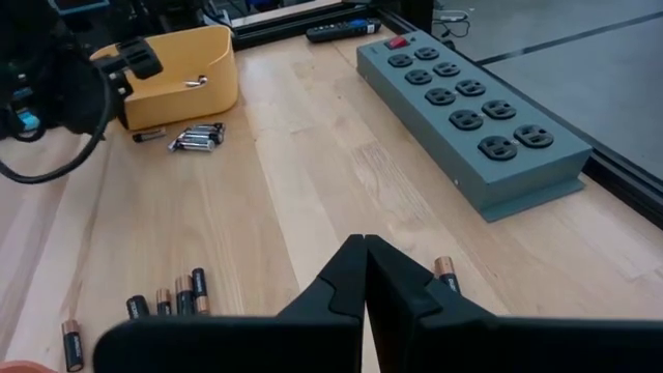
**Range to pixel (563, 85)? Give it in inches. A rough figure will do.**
The camera is 71 in from pixel (563, 85).

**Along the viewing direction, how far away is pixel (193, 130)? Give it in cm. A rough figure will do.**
Looks like 44 cm.

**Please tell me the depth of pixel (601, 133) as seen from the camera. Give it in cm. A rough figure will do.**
About 152 cm from the camera.

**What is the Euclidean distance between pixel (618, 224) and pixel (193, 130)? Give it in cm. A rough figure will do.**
Looks like 47 cm.

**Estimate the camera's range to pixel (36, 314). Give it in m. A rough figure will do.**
About 0.29 m from the camera.

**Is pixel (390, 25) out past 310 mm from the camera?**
Yep

